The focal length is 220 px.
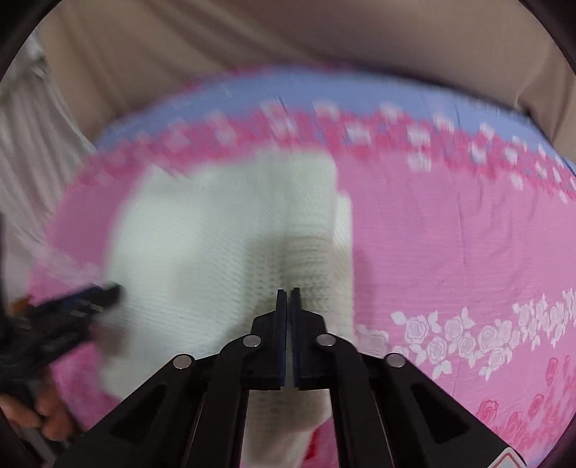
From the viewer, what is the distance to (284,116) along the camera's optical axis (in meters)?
0.305

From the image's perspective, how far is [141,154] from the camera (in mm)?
341

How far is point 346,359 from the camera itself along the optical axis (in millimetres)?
66

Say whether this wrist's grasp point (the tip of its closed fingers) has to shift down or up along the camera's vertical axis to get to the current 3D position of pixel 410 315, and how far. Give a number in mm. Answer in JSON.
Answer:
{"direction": "down", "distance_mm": 28}

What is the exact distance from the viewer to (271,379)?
6.4cm

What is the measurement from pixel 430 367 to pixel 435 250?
0.114m

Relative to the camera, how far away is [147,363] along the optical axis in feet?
0.501

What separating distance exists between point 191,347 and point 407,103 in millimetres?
452

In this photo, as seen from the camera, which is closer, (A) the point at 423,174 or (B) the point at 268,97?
(A) the point at 423,174

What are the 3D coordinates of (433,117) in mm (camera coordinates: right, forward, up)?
(241, 270, 210)

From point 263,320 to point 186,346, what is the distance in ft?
0.328

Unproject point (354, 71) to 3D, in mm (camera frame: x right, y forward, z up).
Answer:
(139, 357, 365)

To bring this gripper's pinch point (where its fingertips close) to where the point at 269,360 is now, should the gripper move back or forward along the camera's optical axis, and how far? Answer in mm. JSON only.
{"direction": "back", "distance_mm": 58}

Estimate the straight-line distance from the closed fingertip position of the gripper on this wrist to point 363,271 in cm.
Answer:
9.4

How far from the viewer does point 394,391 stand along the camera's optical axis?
2.05 inches

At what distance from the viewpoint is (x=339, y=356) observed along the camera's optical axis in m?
0.068

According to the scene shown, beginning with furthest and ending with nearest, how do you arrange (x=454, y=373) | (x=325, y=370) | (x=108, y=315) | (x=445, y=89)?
1. (x=445, y=89)
2. (x=108, y=315)
3. (x=454, y=373)
4. (x=325, y=370)

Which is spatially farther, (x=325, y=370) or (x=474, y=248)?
(x=474, y=248)

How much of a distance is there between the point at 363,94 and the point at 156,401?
444 mm

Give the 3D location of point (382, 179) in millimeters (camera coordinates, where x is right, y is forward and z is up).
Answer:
(107, 232, 74)

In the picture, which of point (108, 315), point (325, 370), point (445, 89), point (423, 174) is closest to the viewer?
point (325, 370)

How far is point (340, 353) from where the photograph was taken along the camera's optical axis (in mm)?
70

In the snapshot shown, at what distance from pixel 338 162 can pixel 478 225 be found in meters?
0.189

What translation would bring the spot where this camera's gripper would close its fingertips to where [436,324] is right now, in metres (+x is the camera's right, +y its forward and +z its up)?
(0.133, 0.033, -0.038)

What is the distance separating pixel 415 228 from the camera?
0.665ft

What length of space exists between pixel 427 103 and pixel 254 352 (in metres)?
0.444
